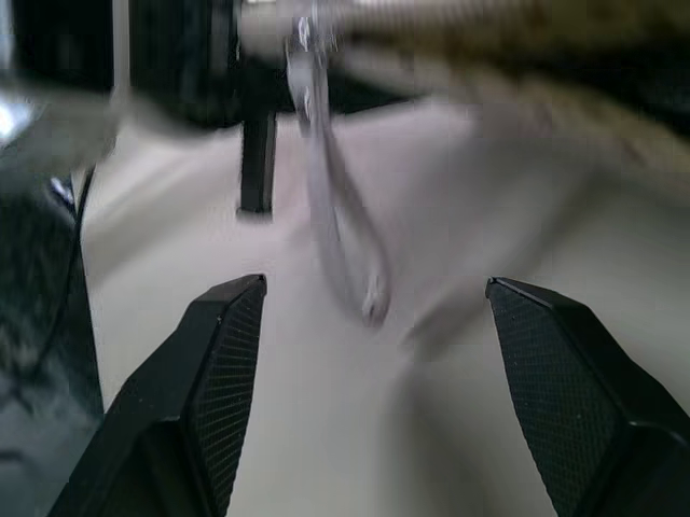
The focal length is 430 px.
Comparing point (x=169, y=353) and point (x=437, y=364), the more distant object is point (x=437, y=364).
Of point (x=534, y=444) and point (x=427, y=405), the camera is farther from point (x=427, y=405).
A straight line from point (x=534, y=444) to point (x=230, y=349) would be two inches long.
